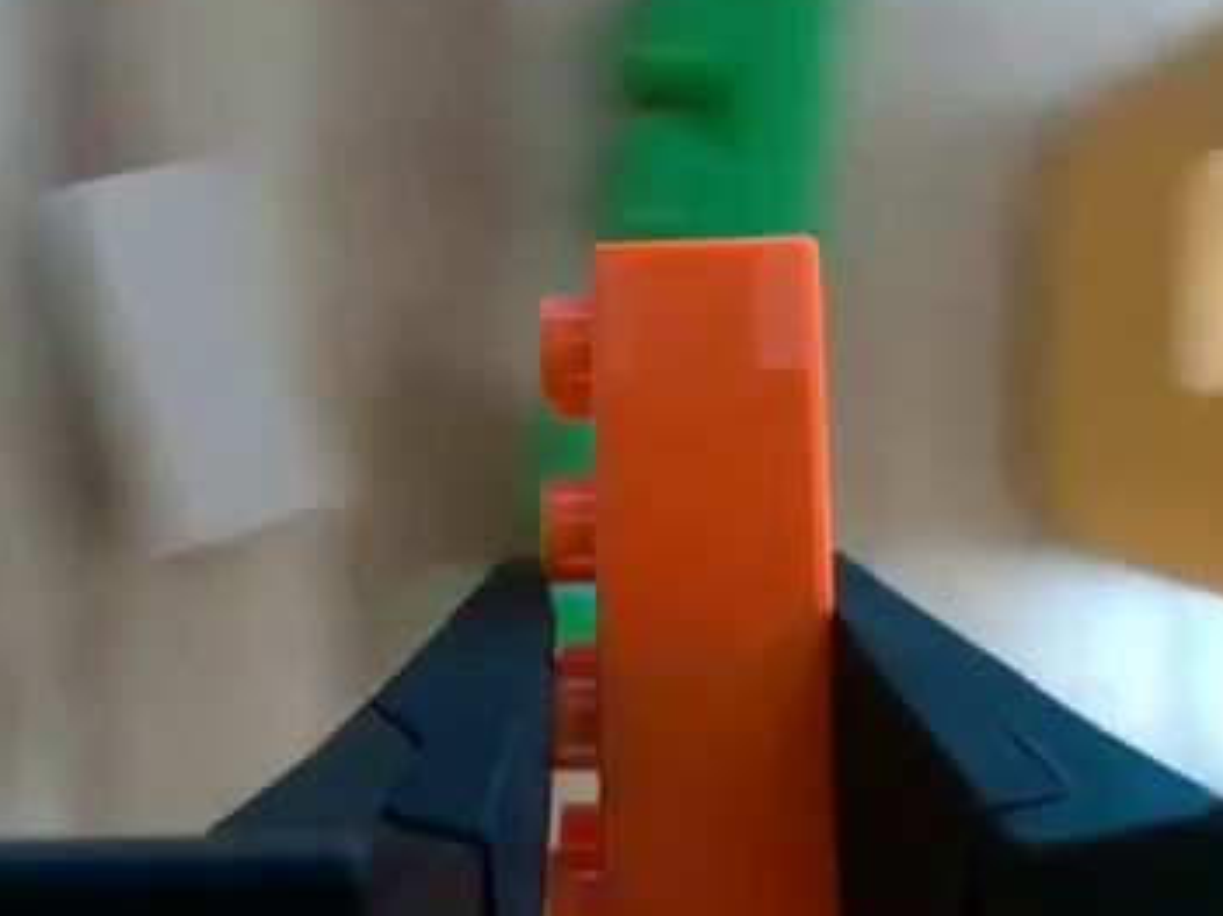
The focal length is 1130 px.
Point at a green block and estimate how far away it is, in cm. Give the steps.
Position in the image: (722, 144)
Edges: (616, 90), (835, 106)
Size in pixels = sqrt((835 - 616)**2 + (106 - 90)**2) = 220 px
Real size ~ 4.2 cm
Depth = focal length * real size / size in pixels = 1130 * 4.2 / 220 = 21.6 cm
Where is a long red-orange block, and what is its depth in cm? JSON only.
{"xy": [691, 353], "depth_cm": 9.0}
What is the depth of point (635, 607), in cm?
8.8
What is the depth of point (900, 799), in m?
0.07
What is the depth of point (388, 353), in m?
0.21
